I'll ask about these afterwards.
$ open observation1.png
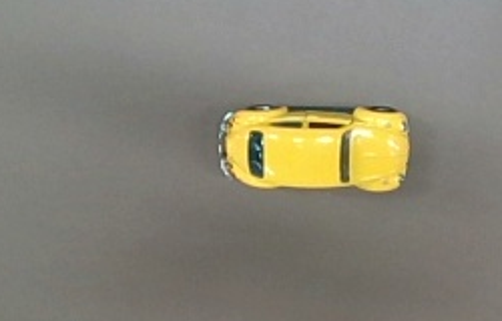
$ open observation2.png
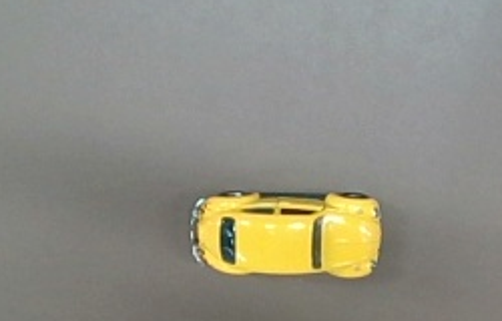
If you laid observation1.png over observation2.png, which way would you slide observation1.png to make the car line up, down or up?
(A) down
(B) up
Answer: (A) down
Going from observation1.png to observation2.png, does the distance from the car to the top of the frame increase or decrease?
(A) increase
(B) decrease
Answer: (A) increase
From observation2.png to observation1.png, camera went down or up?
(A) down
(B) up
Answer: (A) down
